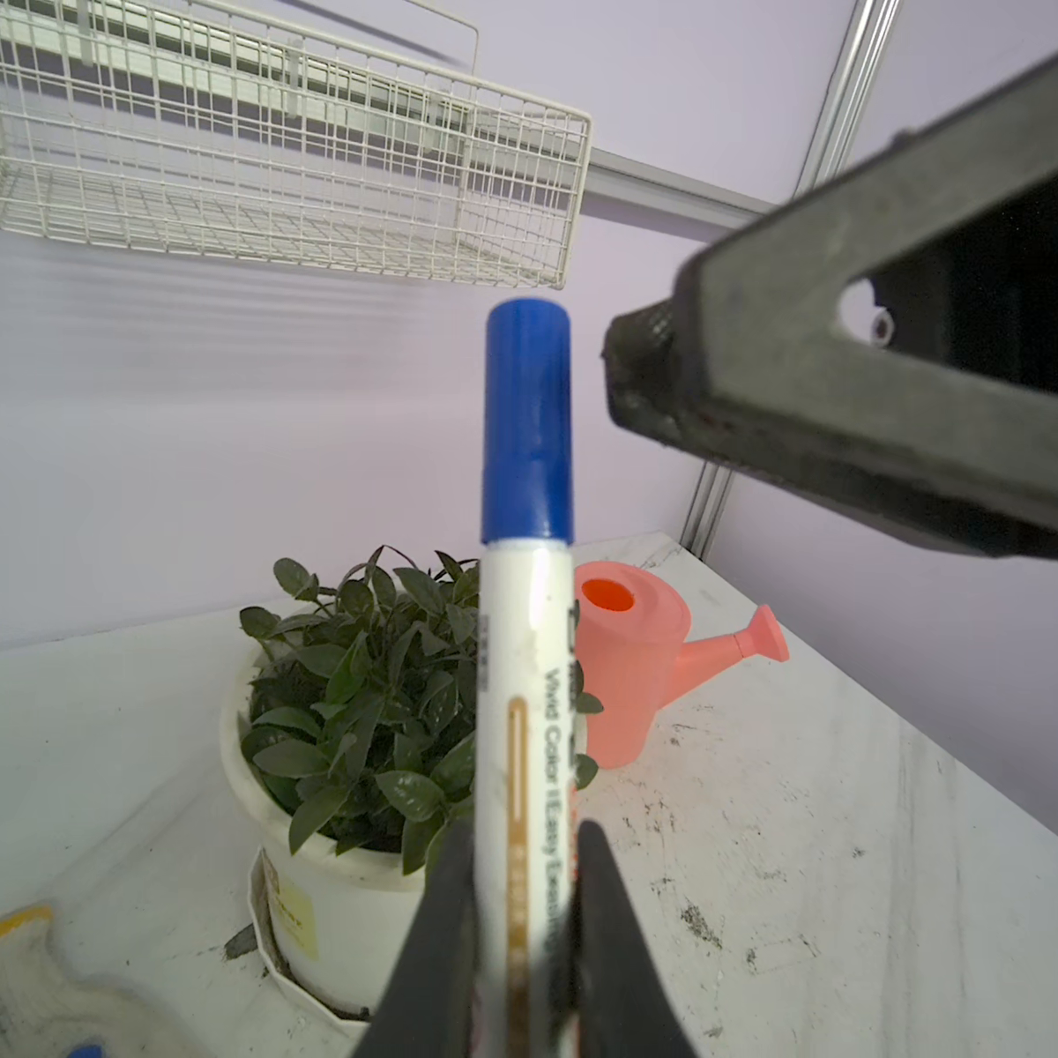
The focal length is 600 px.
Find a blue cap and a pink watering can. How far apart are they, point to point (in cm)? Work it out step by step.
Blue cap: pixel (530, 453), depth ≈ 7.6 cm
Pink watering can: pixel (642, 666), depth ≈ 41.3 cm
Offset in the image plane ≈ 12.9 cm
Depth offset = 41.3 − 7.6 = 33.7 cm
Distance = √(offset in the image plane² + depth offset²) = √(12.9² + 33.7²) = 36.1 cm
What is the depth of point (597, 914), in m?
0.063
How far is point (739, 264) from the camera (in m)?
0.061
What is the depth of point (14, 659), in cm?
42.8
